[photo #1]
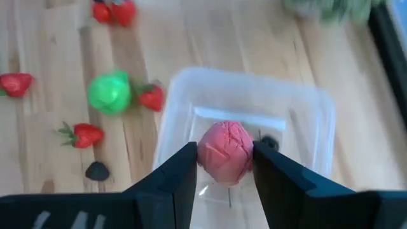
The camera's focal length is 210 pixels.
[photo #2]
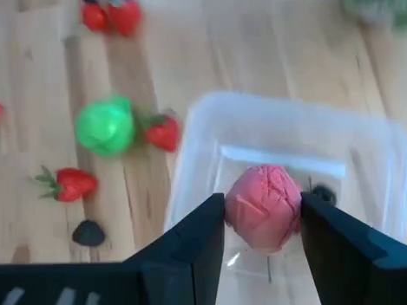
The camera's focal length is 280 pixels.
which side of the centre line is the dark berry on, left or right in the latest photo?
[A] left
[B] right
[A] left
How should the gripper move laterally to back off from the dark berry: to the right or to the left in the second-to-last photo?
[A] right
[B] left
[A] right
